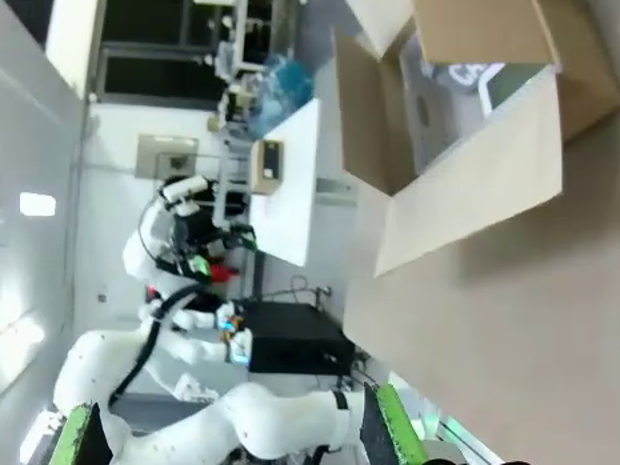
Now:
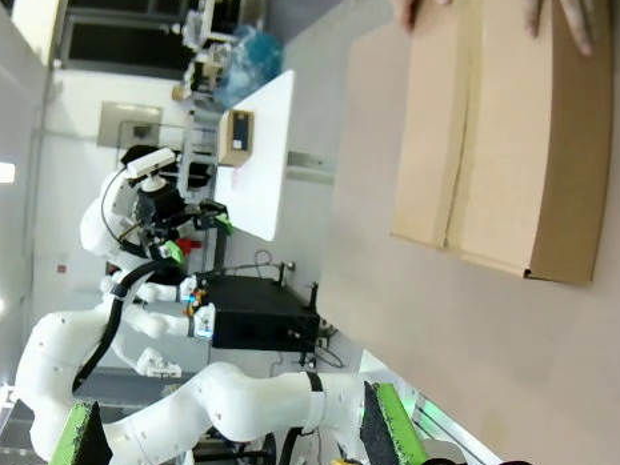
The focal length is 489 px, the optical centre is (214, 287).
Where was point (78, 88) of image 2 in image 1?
[114, 121]
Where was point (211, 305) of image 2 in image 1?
[247, 331]
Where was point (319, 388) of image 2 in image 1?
[344, 406]
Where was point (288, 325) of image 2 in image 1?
[324, 349]
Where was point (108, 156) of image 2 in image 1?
[146, 187]
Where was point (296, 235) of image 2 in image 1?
[328, 259]
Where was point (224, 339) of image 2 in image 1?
[261, 363]
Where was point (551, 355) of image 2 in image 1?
[555, 363]
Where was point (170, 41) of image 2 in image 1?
[203, 73]
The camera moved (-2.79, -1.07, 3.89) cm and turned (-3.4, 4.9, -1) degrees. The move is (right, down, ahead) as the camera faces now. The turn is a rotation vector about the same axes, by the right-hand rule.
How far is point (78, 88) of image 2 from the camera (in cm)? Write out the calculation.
Match in image 1: (114, 121)
Lens distortion: too large to triangulate
Depth ≈ 474.2 cm
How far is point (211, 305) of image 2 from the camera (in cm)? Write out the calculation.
Match in image 1: (247, 331)
Lens distortion: small
Corrected for the turn = (247, 331) rotated by (3.4, -4.9, 1) degrees = (205, 302)
Parallax in x = 205 - 211 = -6 px, too small to triangulate
Depth ≈ 264.4 cm
